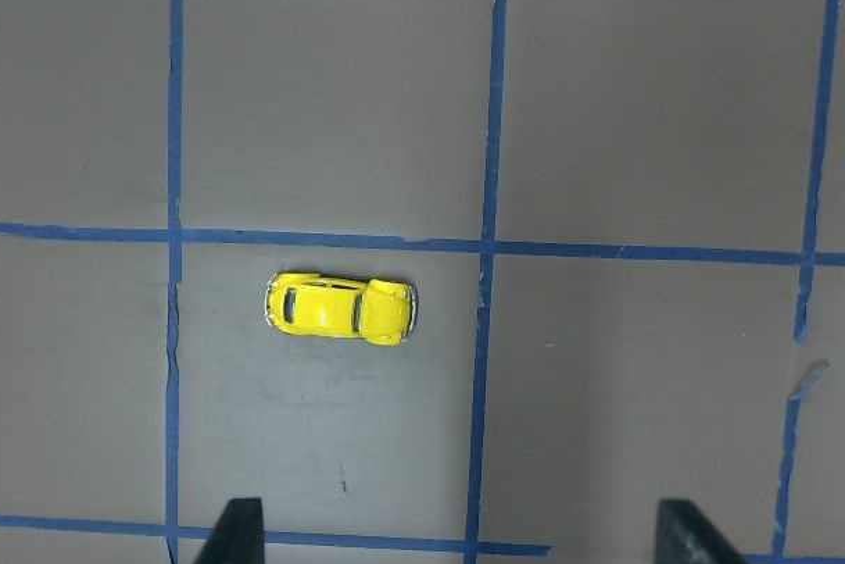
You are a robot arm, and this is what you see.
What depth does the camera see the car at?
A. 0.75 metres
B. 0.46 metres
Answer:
B
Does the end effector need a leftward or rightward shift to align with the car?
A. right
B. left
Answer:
B
